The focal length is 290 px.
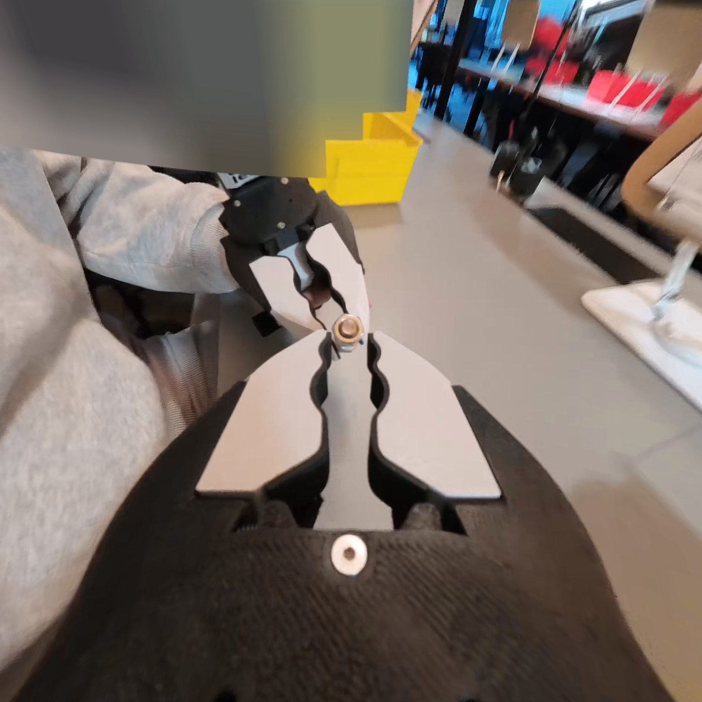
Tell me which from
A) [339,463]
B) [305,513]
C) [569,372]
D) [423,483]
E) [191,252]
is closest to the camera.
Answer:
[423,483]

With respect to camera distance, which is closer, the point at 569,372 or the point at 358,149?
the point at 569,372

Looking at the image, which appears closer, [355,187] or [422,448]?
[422,448]

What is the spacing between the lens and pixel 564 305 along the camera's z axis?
1.343 ft

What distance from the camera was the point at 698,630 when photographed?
19.3cm

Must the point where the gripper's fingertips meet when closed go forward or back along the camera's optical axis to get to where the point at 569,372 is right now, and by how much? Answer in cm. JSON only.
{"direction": "forward", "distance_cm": 18.5}

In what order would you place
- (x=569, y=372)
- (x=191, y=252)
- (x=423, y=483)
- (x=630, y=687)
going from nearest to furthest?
1. (x=630, y=687)
2. (x=423, y=483)
3. (x=191, y=252)
4. (x=569, y=372)

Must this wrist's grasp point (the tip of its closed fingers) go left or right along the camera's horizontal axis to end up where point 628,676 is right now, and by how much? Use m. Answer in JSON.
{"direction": "right", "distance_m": 0.040}

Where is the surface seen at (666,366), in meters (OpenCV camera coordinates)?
(0.370, 0.019, 0.345)

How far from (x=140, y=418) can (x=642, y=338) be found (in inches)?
22.25

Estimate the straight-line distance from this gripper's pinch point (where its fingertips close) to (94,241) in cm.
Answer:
31.8

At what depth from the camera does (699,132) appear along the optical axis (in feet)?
0.970

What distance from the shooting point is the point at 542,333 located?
14.43 inches

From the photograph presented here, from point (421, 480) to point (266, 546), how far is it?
35 millimetres

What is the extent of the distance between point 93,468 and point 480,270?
0.491 m

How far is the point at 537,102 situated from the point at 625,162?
2.386 feet

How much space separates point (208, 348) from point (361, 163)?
0.371m

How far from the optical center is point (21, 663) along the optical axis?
163 mm

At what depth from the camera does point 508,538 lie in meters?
0.057

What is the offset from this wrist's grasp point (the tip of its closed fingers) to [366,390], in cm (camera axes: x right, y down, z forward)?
(1.6, 4.6, 14.3)

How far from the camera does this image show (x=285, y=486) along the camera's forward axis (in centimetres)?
6.6

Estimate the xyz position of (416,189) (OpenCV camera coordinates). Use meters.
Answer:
(0.138, -0.337, 0.615)

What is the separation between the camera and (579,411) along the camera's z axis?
0.298 m

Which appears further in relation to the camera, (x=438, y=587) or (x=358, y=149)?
(x=358, y=149)

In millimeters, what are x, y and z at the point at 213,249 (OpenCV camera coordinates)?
(-131, -97, 280)

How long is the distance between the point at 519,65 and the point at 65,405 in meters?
3.521

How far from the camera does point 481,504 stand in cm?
6.3
